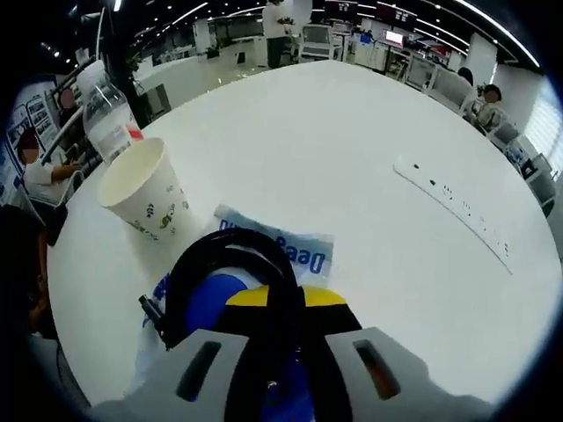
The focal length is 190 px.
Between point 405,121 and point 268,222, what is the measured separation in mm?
342

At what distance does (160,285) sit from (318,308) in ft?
0.436

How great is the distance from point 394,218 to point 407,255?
1.61 inches

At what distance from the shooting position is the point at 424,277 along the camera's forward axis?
0.416ft

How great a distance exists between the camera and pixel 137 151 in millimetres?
116

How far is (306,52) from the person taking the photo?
6.024ft

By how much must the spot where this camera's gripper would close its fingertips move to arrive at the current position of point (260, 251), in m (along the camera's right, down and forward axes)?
(-0.028, -0.025, 0.001)

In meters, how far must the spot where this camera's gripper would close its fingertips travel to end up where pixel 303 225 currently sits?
0.053

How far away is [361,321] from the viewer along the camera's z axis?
0.371 ft

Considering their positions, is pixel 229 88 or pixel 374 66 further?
pixel 374 66

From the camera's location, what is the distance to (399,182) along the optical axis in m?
0.192

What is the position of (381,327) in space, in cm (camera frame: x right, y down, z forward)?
(7.5, 9.3, 10.8)

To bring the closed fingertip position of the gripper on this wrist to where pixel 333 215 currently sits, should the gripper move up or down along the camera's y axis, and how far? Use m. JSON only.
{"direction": "up", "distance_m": 0.048}

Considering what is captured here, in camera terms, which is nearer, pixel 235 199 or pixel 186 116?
pixel 235 199

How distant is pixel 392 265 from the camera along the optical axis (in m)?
0.138

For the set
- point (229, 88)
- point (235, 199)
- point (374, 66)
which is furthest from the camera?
point (374, 66)

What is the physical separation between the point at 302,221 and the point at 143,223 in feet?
0.441

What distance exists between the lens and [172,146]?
0.247 m

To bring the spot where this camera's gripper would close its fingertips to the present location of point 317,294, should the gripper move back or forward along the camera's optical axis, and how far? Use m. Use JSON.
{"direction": "back", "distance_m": 0.034}

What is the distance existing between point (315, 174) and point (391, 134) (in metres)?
0.173

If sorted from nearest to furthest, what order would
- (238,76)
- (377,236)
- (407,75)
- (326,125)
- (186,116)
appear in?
1. (377,236)
2. (326,125)
3. (186,116)
4. (407,75)
5. (238,76)

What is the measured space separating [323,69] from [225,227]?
0.632m

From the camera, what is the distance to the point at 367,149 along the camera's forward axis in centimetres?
22.7

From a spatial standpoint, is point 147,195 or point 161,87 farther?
point 161,87

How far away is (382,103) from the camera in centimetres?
33.6

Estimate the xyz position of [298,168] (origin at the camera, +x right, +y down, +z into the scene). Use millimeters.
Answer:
(16, -44, 204)

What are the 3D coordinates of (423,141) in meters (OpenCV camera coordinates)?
(0.252, -0.121, 0.252)
